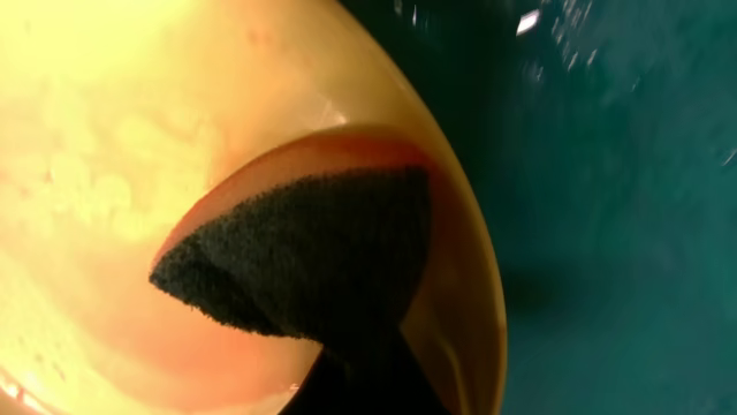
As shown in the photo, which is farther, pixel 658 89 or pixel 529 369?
pixel 529 369

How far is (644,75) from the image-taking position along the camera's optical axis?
0.233 ft

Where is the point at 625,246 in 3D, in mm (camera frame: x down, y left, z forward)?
(9, -59, 84)

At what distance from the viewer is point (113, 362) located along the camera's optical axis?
0.123 m

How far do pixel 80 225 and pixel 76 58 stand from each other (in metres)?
0.046

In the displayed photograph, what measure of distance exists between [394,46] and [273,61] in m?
0.027

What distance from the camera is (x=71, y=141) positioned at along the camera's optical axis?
0.096m

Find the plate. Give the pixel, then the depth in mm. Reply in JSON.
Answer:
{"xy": [127, 161], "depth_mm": 96}

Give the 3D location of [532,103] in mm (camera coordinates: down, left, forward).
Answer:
(-21, -34, 77)

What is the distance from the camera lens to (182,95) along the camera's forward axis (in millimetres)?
87

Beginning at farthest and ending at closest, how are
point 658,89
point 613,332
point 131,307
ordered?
point 131,307
point 613,332
point 658,89

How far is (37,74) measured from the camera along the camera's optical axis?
9.1 centimetres

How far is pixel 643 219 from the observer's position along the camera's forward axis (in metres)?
0.081

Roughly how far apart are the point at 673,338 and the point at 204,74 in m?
0.128

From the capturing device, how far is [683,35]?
0.068m

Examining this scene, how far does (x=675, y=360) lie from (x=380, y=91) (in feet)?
0.321

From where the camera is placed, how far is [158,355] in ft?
0.389

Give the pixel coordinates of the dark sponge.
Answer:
[311,254]

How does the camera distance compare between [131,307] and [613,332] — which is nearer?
[613,332]
